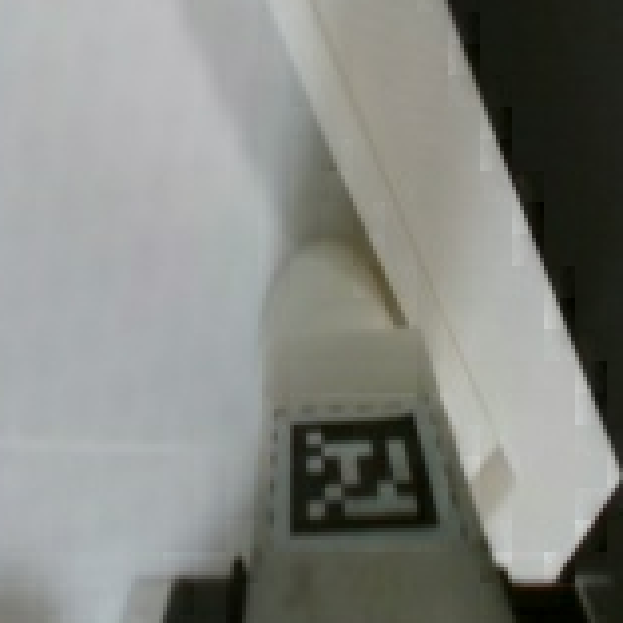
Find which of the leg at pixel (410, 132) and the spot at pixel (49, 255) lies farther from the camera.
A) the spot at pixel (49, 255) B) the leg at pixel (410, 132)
A
